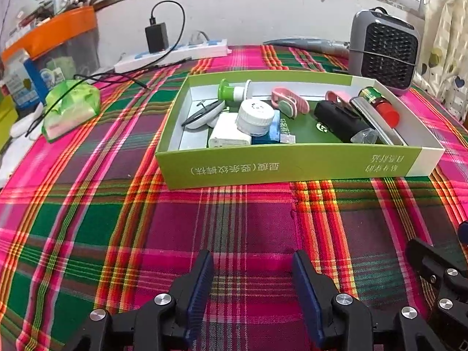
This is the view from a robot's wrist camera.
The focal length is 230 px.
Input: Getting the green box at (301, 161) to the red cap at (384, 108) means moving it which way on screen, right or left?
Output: right
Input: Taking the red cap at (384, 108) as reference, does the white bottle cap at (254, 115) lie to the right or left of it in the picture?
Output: left
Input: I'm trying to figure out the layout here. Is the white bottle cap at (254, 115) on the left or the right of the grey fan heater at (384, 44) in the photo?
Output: left
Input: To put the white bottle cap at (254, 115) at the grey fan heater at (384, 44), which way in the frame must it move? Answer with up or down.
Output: up
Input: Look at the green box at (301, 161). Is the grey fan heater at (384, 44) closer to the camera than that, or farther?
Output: farther
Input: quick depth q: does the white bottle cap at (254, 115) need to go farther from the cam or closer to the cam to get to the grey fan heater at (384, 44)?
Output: farther
